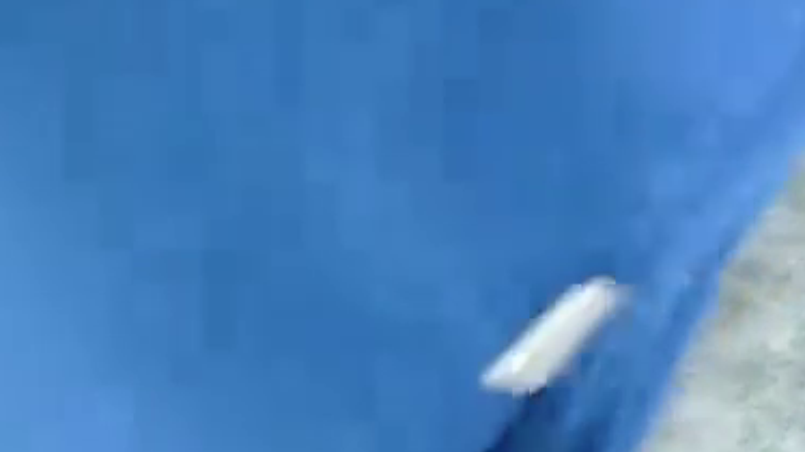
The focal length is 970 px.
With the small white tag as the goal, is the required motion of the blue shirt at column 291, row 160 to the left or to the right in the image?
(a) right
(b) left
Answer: (a) right
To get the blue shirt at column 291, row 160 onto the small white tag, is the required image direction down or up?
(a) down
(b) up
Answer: (a) down
